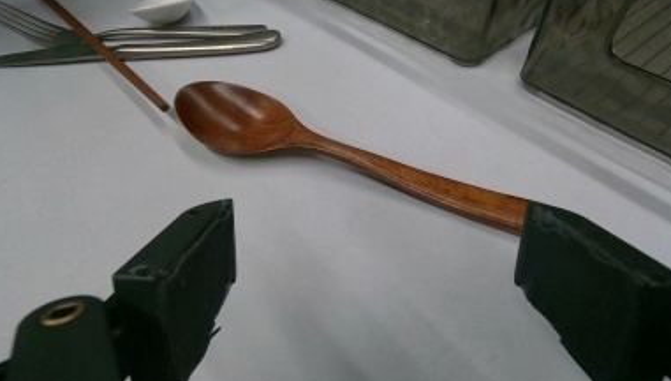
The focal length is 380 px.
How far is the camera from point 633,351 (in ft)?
0.203

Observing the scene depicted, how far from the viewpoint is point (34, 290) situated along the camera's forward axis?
0.152 m

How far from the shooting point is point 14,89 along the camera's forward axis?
24.6cm

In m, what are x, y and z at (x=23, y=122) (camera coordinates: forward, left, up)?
(0.224, 0.182, 0.040)

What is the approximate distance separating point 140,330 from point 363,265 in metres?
0.094

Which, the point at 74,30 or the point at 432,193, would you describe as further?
the point at 74,30

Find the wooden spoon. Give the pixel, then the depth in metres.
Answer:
(317, 143), 0.176 metres

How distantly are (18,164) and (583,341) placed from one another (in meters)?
0.253

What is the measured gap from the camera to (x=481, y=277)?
0.140 metres

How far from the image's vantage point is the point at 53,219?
17.5 cm

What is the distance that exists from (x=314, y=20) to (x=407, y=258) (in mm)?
196

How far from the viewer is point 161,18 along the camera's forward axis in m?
0.267

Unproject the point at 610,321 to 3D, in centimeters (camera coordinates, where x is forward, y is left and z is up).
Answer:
(6.5, -4.8, -2.3)

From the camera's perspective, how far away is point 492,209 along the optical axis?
0.153 meters

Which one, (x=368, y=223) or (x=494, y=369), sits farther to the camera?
(x=368, y=223)

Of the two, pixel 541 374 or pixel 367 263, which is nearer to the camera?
pixel 541 374

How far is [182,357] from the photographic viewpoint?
0.225 feet

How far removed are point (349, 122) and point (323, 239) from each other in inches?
2.78
